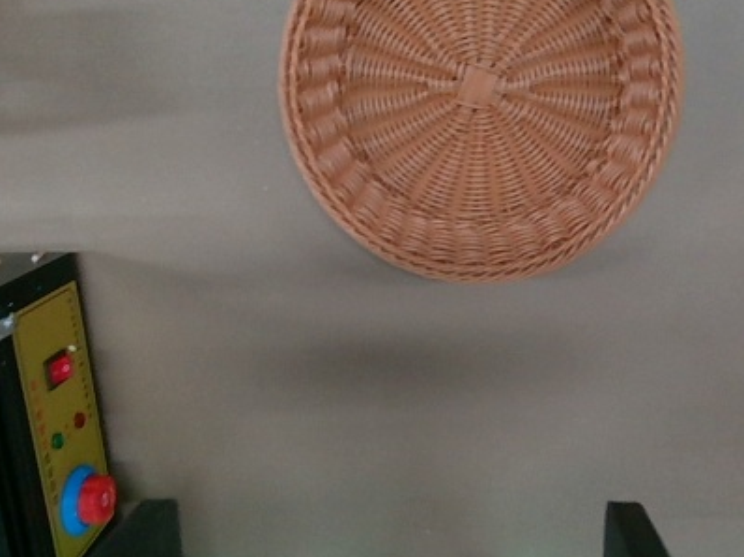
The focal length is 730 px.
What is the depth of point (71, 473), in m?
0.606
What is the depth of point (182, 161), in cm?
60.3
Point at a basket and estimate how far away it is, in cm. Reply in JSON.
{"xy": [481, 57], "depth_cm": 56.3}
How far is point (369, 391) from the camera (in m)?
0.660
